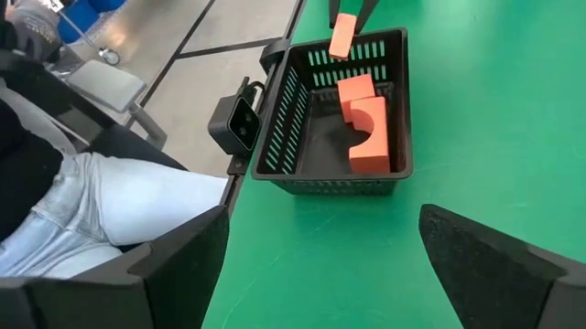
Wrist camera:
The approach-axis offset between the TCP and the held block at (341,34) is 14.9 centimetres.
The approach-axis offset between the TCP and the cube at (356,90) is 17.2 centimetres.
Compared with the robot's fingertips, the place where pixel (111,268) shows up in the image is lower.
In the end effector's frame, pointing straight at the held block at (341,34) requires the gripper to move up.
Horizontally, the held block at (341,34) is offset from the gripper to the right.
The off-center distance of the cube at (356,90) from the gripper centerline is 4.5 centimetres to the right.
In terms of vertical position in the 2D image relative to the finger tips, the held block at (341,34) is further up.
